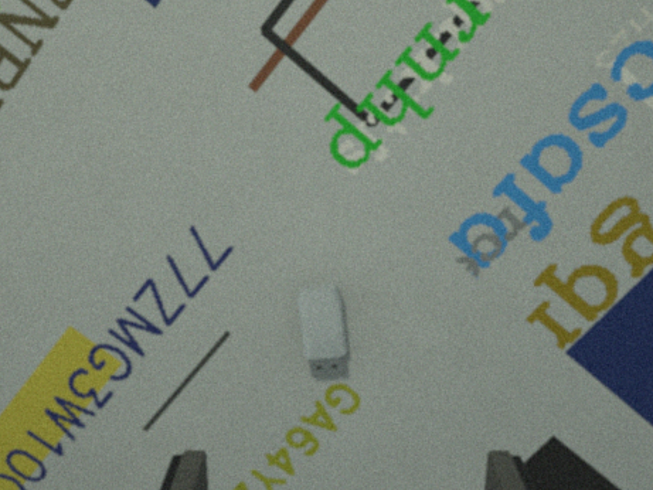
(1) What's the distance from my viewpoint to the spot at (615, 97) in centimeters? Roughly is fine.
Solution: ~24 centimetres
(2) Tell me how far it is between the plug near (322, 329) and the spot at (504, 167). Measure in centimeters. Roughly is fine.
Solution: ~9 centimetres
(3) is the spot at (87, 375) more distant from the lens than the spot at (405, 74)
Write 1 for yes and 0 for no.
Solution: 1
(4) What's the camera depth reading for the plug near (322, 329) in centimeters? Roughly is fine.
Solution: ~26 centimetres
(5) What is the depth value of the spot at (288, 84) in centimeters? Roughly is fine.
Solution: ~24 centimetres
(6) Let me know whether the spot at (276, 186) is farther from the camera than 12 centimetres. Write 1 for yes and 0 for no.
Solution: 1
(7) What is the distance between the spot at (288, 84) and the spot at (276, 186), measured point to point in centimeters? Roughly is fine.
Solution: ~4 centimetres
(8) Please report the distance between the lens and the spot at (504, 167). Measure in centimeters. Roughly is fine.
Solution: ~25 centimetres
